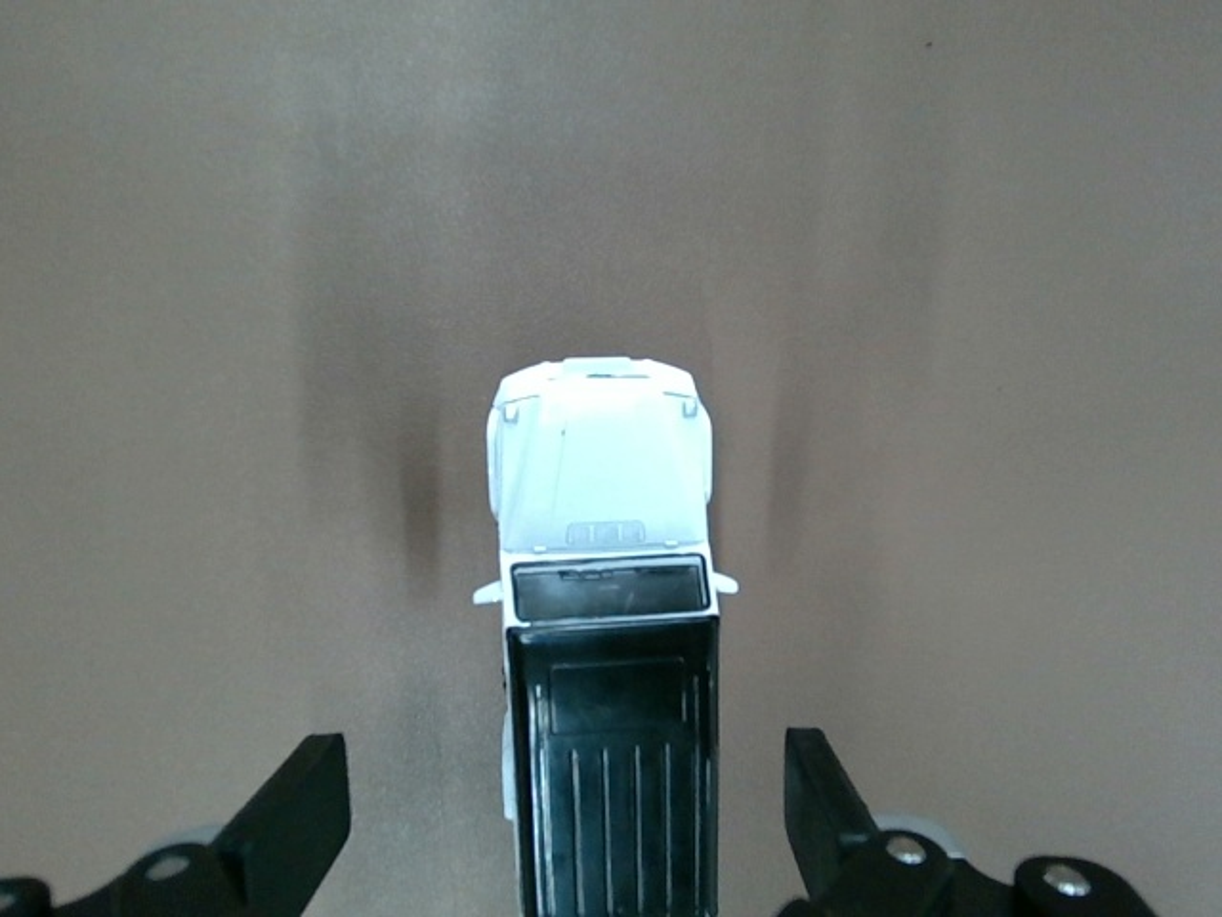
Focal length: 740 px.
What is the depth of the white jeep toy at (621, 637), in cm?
14.7
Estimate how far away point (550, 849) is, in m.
0.15
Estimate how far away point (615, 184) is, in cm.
18.1
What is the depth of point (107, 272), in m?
0.17
